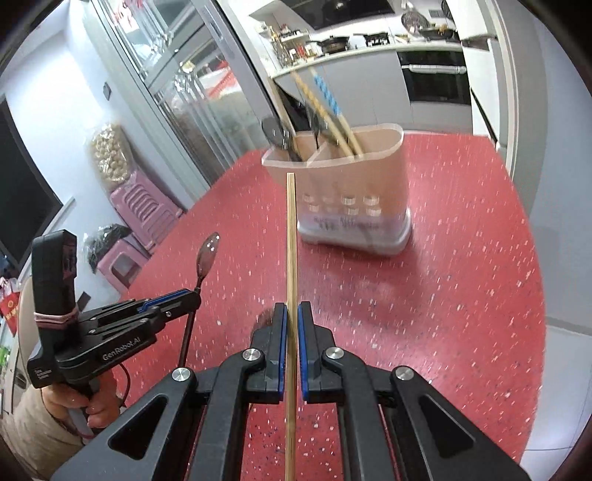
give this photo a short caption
gripper holding a chopstick over a red table
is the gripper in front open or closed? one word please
closed
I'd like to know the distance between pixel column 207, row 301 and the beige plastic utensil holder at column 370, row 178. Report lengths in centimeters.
27.1
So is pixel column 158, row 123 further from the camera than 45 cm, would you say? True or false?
True
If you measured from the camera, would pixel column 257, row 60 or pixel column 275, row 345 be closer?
pixel column 275, row 345
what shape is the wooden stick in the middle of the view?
it's long, thin and straight.
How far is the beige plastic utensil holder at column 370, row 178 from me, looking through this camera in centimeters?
18.3
